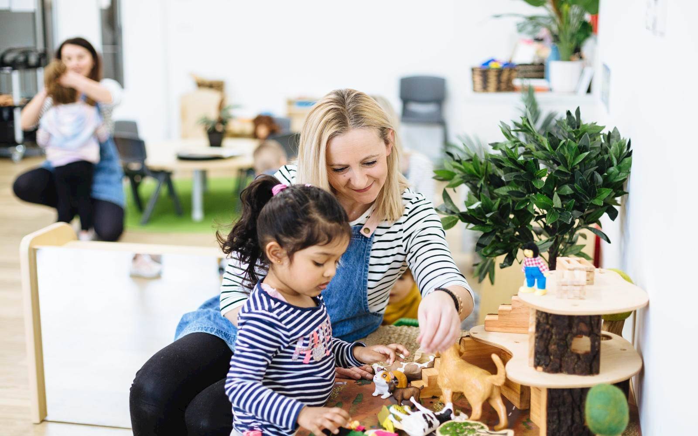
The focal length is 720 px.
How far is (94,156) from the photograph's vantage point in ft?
13.6

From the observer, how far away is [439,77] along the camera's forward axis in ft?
27.4

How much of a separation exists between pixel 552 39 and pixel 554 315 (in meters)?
3.00

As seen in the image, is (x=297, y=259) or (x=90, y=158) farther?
(x=90, y=158)

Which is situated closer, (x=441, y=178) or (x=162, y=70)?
(x=441, y=178)

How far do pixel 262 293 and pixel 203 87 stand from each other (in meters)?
7.78

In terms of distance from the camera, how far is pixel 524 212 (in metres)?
1.85

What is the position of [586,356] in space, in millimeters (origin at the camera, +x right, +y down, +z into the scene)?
(414, 242, 1265)

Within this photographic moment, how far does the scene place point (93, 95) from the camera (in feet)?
13.3

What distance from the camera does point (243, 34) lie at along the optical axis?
29.2 ft

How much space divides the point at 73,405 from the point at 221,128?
158 inches

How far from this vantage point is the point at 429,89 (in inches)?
325

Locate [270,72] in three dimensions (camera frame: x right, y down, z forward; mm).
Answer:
(-967, -1797, 8938)

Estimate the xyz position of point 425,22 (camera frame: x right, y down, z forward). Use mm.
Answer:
(882, -2261, 8383)

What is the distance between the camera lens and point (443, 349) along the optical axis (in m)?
1.41

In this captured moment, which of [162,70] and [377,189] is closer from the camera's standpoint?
[377,189]

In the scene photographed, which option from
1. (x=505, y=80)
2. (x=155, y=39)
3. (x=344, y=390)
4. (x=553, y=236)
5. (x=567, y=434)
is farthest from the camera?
(x=155, y=39)

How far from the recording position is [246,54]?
8.95m

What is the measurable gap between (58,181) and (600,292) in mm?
3486

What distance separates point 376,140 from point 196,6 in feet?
26.0

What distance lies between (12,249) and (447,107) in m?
5.14

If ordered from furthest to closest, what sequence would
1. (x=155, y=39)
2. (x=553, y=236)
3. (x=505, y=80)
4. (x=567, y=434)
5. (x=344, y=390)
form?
(x=155, y=39) > (x=505, y=80) > (x=553, y=236) > (x=344, y=390) > (x=567, y=434)

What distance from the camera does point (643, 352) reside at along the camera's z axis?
142 cm
